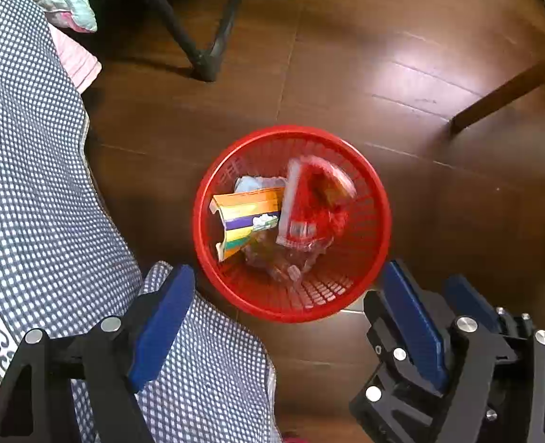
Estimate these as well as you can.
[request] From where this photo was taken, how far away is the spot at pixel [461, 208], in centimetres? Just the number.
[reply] 50.0
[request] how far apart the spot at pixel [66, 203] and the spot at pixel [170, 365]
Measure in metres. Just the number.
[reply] 0.183
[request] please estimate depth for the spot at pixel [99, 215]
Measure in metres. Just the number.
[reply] 0.299
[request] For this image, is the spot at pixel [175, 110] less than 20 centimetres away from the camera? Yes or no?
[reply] no
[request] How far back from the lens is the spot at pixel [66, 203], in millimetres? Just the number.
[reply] 240
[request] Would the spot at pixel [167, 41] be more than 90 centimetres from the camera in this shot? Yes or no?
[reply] no
